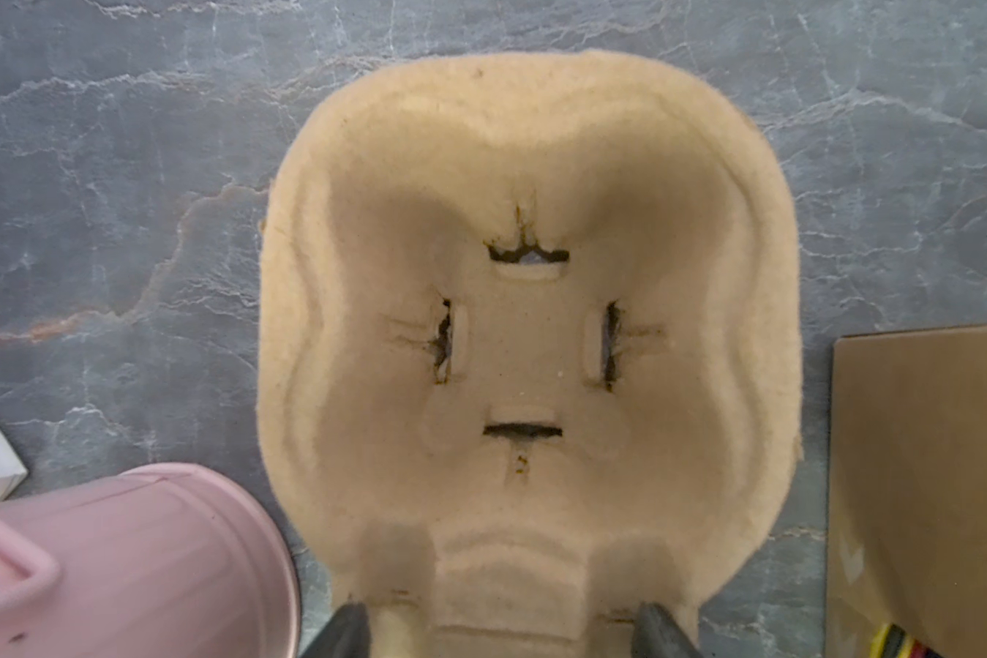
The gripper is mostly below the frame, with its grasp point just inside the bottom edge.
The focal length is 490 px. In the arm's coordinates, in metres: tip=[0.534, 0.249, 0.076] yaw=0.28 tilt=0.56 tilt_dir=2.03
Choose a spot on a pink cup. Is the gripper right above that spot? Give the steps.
Pink cup: at (40, 656)
Going straight down, the gripper lands at: (498, 637)
Error right in the picture: about -0.084 m
Error up in the picture: about -0.002 m
Picture right, in the arm's axes = (cos(yaw), sin(yaw)) = (cos(0.28), sin(0.28)) = (0.961, 0.276)
Picture up, in the arm's axes = (-sin(yaw), cos(yaw)) = (-0.276, 0.961)
Move = error right * picture right + error up * picture up = -0.084 * (0.961, 0.276) + (-0.002) * (-0.276, 0.961) = (-0.080, -0.025) m
Target = tip + move = (0.534, 0.249) + (-0.080, -0.025) = (0.454, 0.224) m
Distance to move = sqrt((-0.080)^2 + (-0.025)^2) = 0.084 m
Lined up (within 0.02 m)? 0.084 >= 0.02, so no
